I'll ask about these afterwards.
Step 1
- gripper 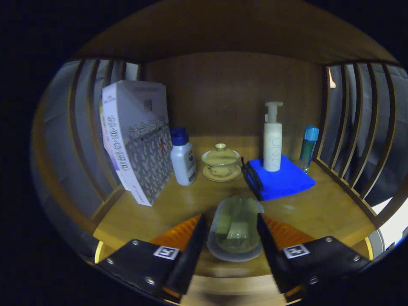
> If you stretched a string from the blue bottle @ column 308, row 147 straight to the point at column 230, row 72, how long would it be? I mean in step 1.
11.0 in
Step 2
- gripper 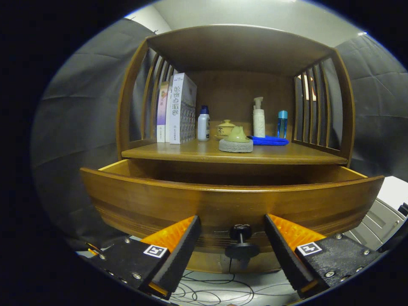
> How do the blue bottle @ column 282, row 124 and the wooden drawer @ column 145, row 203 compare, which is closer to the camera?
the wooden drawer
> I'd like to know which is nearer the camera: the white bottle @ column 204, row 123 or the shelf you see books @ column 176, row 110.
the shelf you see books
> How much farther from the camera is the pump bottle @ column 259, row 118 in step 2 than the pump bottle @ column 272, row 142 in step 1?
7.4 in
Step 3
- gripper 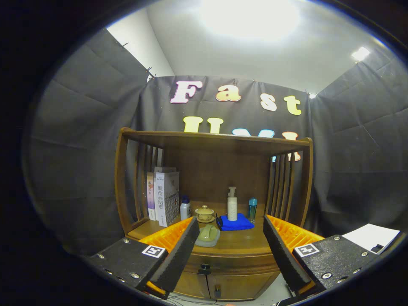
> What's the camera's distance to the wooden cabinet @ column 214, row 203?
24.8 in
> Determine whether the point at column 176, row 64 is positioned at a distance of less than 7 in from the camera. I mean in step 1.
nope
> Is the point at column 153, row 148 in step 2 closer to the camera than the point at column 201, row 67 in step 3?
yep
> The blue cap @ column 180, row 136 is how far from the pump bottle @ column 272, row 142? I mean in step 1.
7.5 in
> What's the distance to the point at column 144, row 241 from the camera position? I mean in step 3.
3.2 in
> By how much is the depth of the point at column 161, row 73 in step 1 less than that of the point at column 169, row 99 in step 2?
3.7 in
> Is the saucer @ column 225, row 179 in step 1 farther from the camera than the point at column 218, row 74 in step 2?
nope
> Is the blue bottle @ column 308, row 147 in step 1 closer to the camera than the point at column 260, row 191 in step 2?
nope
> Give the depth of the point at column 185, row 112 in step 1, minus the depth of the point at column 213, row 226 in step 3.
-2.9 in
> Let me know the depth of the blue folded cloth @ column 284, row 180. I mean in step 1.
9.5 in
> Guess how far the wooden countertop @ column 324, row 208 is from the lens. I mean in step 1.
6.5 in
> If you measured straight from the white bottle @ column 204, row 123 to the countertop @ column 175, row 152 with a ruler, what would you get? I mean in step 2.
7.8 in
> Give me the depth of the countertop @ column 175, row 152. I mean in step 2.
11.2 in
